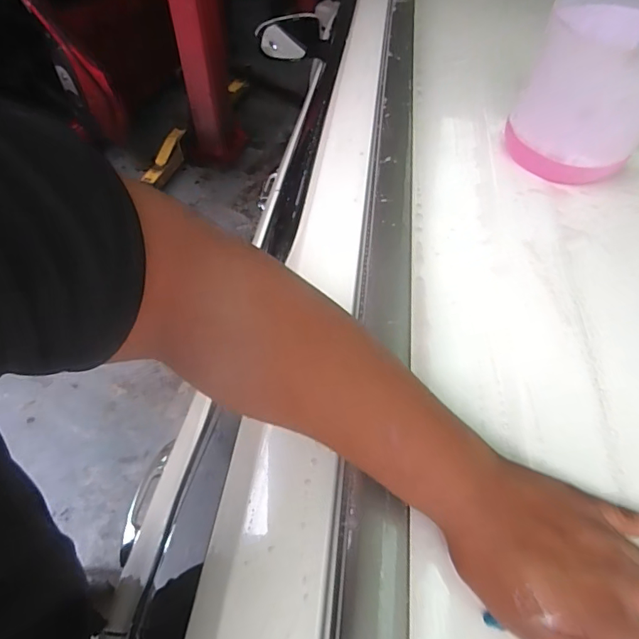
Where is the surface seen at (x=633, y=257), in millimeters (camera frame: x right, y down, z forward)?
(333, -66, 494)

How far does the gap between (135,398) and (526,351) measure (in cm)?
202.0

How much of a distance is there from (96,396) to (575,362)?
2102 millimetres

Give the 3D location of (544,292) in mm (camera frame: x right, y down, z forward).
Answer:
(222, -27, 460)

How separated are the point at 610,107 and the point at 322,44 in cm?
147.6

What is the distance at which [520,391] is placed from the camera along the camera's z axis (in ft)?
1.313

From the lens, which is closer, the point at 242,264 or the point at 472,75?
the point at 242,264

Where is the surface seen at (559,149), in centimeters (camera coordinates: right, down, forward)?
(27.0, -19.2, 51.8)

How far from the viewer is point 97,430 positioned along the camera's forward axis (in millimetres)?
1991

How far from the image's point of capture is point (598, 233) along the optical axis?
0.515m

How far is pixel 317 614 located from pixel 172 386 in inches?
80.33

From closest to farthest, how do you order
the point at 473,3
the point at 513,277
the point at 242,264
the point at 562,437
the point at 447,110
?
the point at 242,264 < the point at 562,437 < the point at 513,277 < the point at 447,110 < the point at 473,3

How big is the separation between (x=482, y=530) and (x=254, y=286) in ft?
0.647

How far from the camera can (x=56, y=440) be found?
193.8cm

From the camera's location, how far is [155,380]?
2.184 m

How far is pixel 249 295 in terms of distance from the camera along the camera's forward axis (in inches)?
10.36

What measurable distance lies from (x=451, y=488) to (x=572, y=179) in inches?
17.32

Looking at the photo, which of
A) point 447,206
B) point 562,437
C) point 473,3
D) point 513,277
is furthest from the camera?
point 473,3

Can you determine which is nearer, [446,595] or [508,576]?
[508,576]

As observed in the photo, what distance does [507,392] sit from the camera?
40.1 cm

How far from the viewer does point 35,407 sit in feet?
6.549

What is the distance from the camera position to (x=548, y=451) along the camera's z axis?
0.369 meters

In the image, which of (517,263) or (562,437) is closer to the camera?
(562,437)
